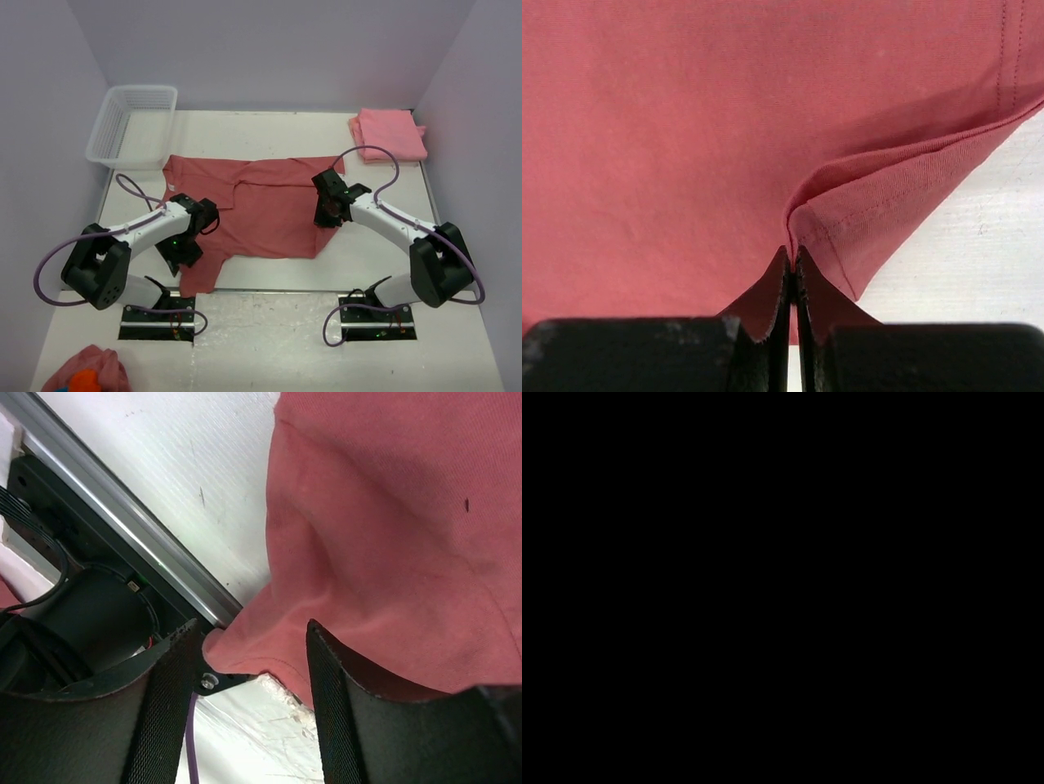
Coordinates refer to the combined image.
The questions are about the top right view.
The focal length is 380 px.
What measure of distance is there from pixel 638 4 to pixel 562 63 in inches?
1.83

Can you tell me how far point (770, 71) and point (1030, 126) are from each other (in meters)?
0.113

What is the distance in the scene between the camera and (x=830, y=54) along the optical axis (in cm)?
15.2

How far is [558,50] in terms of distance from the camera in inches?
6.58

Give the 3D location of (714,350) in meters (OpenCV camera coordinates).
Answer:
(-0.006, 0.013, 0.032)

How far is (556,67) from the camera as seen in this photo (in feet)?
0.560

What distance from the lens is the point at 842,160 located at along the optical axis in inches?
6.69

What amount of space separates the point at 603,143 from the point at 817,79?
108 mm

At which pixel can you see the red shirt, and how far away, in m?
(724, 91), 0.166 m

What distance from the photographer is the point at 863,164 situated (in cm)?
16.7

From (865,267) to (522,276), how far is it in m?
0.212

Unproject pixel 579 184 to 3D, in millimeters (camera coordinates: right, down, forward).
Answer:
(-106, -6, 199)

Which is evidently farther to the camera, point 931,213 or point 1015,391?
point 931,213

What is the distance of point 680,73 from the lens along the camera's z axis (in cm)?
16.5

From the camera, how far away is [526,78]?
0.175 m

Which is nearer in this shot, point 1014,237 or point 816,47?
point 816,47

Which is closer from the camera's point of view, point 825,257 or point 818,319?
point 818,319

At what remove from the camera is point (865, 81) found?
0.509 feet
